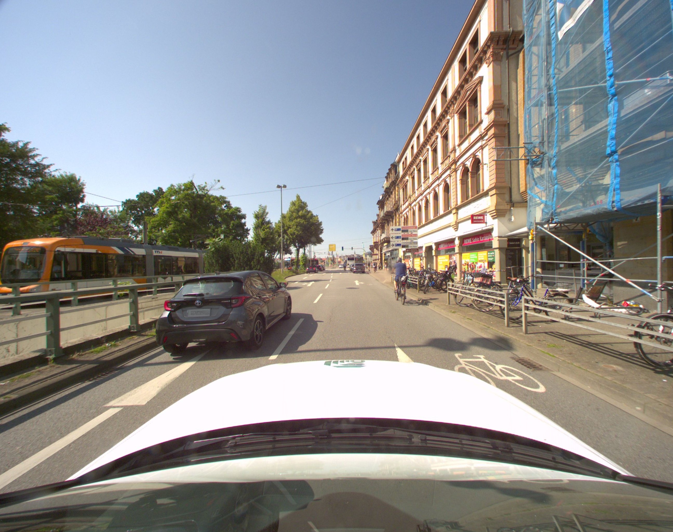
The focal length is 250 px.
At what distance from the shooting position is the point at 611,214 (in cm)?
620

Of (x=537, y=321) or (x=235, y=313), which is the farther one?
(x=537, y=321)

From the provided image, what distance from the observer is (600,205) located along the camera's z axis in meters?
6.05

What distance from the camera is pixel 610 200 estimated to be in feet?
19.6

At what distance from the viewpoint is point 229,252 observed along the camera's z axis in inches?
638

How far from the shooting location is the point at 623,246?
7304mm

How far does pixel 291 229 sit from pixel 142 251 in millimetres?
25664

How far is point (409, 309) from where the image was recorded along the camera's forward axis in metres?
8.20

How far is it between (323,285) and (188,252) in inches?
497

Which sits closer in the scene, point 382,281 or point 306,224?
point 382,281

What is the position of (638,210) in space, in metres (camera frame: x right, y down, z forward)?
(6.51, -1.17, 5.52)

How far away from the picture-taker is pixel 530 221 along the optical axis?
8.24 metres

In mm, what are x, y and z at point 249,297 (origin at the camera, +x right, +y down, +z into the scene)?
(-1687, 589, 4615)

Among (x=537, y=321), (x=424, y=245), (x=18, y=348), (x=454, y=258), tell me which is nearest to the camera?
(x=537, y=321)

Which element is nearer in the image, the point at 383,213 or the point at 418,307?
the point at 418,307

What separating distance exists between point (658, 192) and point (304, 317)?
7.79 m

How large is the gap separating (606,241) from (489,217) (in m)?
6.49

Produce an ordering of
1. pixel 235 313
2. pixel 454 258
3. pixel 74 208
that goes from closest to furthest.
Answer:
1. pixel 235 313
2. pixel 454 258
3. pixel 74 208

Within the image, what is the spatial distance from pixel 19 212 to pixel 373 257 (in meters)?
61.9

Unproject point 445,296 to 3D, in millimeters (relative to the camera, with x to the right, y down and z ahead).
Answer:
(4333, 1297, 10469)

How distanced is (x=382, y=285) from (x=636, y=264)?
39.2 feet

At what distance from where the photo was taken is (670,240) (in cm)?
637

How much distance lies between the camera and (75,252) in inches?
491
